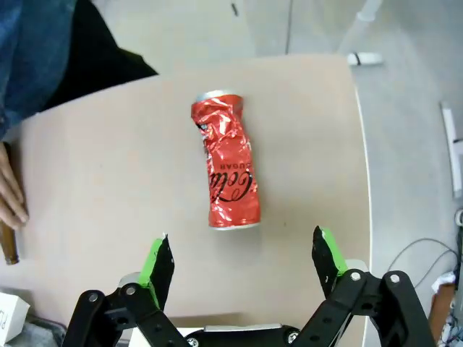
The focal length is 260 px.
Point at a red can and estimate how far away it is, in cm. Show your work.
Location: (215, 110)
Edge pixels: (214, 91), (237, 227)
Size in the image = √((237 - 214)² + (227 - 91)²) = 138 px
Real size ≈ 12.3 cm
Distance from the camera = focal length × real size / size in the image = 260 × 12.3 / 138 = 23.2 cm
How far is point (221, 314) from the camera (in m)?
0.280
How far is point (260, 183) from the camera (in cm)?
27.3
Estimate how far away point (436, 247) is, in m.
1.025
